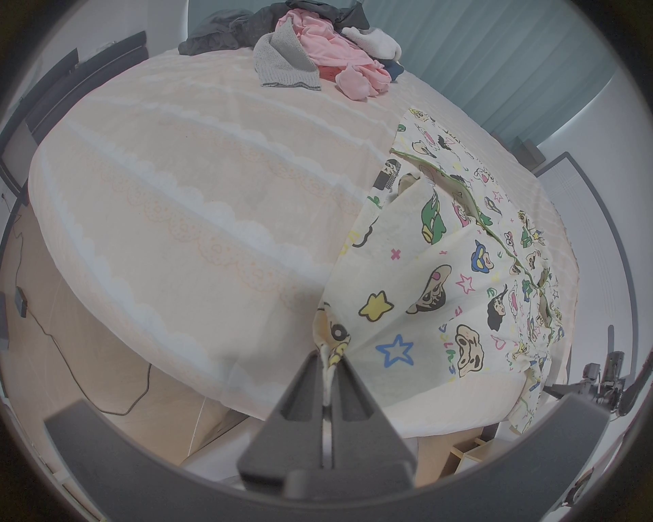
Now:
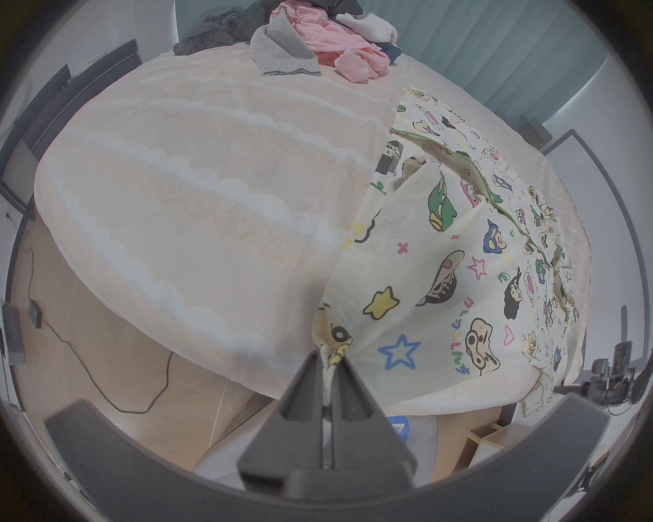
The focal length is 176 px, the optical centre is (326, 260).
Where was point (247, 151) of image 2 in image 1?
[236, 171]
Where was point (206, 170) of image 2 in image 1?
[193, 189]
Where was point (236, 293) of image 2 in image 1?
[217, 322]
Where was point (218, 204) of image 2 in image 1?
[203, 229]
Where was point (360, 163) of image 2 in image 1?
[350, 192]
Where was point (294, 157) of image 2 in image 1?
[283, 182]
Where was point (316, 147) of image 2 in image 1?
[307, 171]
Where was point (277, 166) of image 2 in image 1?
[265, 191]
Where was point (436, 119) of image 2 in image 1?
[433, 140]
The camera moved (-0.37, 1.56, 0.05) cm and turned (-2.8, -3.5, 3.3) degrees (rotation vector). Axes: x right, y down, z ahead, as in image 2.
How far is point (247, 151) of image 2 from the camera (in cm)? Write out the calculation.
In image 1: (236, 171)
Lens distortion: too large to triangulate
Estimated depth ≈ 11.4 cm
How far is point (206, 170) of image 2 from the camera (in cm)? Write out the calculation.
In image 1: (193, 189)
Lens distortion: too large to triangulate
Estimated depth ≈ 10.2 cm
